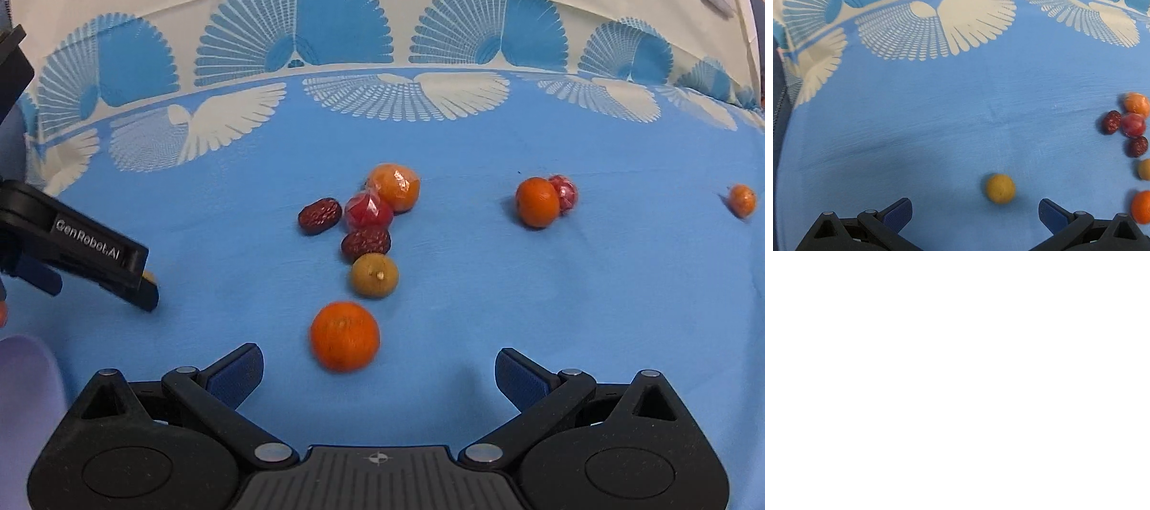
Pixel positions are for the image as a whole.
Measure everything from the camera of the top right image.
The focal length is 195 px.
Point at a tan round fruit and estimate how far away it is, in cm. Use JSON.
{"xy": [1000, 189], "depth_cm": 15.4}
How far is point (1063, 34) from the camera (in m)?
0.213
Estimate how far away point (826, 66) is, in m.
0.221
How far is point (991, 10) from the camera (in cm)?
22.8
